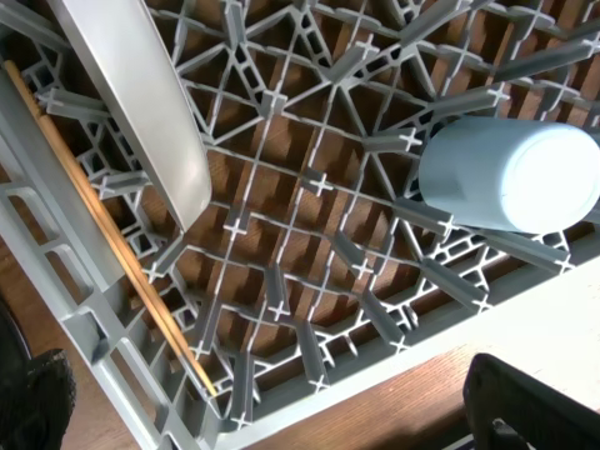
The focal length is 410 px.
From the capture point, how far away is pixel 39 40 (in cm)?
23.3

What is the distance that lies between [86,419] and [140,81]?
1.093 feet

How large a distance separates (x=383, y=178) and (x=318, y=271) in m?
0.089

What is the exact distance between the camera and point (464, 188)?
24.7cm

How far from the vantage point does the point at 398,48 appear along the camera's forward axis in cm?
29.3

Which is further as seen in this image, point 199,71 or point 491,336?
point 491,336

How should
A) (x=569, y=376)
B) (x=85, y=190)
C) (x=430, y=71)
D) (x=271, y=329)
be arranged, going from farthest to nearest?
1. (x=569, y=376)
2. (x=271, y=329)
3. (x=430, y=71)
4. (x=85, y=190)

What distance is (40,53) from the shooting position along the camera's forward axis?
0.859 ft

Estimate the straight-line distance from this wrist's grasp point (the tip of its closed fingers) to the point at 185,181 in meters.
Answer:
0.082

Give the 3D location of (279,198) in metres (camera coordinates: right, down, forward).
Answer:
(-0.017, -0.021, 0.315)

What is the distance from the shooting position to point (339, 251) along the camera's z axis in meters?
0.275

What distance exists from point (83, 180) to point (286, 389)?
0.226 m

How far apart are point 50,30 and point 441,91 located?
0.264m

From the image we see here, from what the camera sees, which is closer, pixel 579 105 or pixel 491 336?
pixel 579 105

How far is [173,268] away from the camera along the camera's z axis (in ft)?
0.990

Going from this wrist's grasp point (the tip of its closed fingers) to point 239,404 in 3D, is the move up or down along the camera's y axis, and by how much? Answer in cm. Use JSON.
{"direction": "down", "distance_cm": 8.0}

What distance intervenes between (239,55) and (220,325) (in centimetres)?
20.8

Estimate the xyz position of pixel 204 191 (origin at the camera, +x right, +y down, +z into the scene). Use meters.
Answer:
(-0.040, -0.014, 0.168)

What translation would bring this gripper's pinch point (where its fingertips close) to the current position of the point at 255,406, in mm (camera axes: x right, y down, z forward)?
(-28, 113, 233)

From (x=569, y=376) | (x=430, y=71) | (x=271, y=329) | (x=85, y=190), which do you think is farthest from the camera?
(x=569, y=376)

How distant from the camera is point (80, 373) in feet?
1.071

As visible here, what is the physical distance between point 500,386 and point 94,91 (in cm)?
29.9

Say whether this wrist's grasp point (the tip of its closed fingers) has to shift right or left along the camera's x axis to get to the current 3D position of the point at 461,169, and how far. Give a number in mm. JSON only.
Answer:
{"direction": "right", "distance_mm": 104}

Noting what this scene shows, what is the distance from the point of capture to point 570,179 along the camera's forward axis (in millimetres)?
222

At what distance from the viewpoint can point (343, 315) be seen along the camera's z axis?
337 millimetres

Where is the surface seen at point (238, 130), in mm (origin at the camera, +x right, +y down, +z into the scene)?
(-44, -67, 286)

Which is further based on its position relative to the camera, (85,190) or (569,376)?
(569,376)
